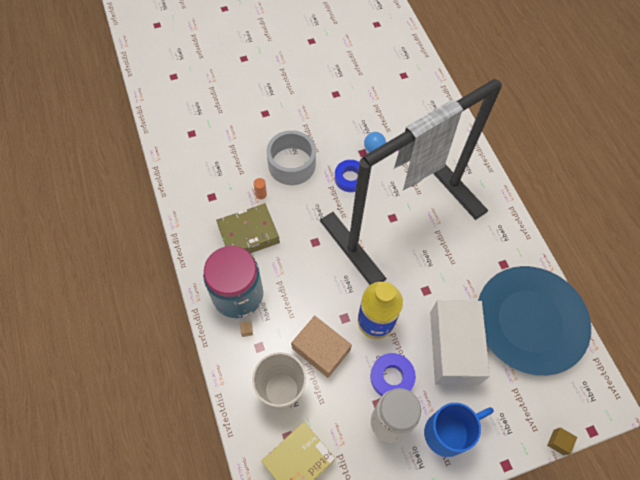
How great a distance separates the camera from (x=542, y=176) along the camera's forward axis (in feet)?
7.02

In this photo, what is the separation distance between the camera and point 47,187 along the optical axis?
6.852 feet

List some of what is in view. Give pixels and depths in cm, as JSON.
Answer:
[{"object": "bottle", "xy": [379, 310], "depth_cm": 88.5}, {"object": "box", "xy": [459, 343], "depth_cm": 91.7}]

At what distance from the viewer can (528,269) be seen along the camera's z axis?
3.358 feet

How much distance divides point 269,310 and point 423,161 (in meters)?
0.36

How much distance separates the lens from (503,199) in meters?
1.10

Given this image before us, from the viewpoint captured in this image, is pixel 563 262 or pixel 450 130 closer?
pixel 450 130

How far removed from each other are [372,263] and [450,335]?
189mm

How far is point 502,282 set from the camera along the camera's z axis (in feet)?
3.33

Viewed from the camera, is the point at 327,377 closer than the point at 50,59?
Yes

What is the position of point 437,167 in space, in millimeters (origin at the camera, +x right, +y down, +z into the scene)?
(186, -115, 932)

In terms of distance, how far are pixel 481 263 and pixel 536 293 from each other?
0.10 metres

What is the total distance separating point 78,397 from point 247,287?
1.15 meters

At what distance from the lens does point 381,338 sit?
983 millimetres

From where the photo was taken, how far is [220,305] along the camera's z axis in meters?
0.94

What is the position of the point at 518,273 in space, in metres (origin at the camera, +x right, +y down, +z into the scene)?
(0.344, 0.058, 1.022)

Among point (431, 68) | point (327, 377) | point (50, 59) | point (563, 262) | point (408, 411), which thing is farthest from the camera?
point (50, 59)

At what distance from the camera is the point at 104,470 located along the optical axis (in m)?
1.69
